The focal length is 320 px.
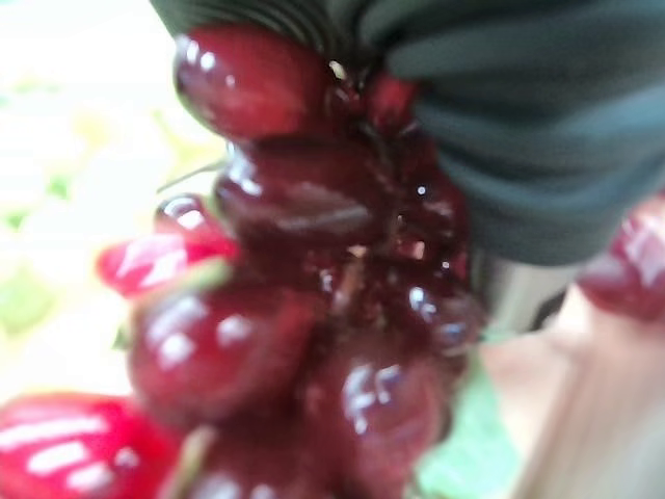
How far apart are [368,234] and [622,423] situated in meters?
0.11

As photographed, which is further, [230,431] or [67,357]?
[67,357]

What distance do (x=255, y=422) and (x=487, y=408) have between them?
81 mm

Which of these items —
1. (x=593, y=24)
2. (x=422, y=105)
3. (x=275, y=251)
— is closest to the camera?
(x=593, y=24)

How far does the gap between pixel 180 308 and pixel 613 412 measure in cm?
13.9

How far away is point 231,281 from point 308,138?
35 mm

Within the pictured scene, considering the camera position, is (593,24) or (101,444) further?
(101,444)

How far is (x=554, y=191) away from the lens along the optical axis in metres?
0.05

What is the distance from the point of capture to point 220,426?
0.07 m

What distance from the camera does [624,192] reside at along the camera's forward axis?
5.1 centimetres

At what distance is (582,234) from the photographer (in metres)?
0.06

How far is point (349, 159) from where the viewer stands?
0.07 metres

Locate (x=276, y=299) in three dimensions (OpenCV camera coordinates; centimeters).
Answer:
(-1.3, 0.7, 6.8)

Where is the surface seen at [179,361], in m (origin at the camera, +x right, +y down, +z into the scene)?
(-0.030, 0.018, 0.061)

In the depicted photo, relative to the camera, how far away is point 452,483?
10.0 cm

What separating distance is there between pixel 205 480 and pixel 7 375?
112 mm

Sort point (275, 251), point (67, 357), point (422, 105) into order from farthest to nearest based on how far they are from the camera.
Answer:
point (67, 357) > point (275, 251) > point (422, 105)

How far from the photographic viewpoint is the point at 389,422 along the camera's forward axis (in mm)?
64

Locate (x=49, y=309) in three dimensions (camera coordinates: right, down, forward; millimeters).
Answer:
(-114, 16, 128)

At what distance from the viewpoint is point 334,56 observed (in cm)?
6.7

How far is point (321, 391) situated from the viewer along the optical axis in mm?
67

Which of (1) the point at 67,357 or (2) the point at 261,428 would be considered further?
(1) the point at 67,357

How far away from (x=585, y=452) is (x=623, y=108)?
112 mm
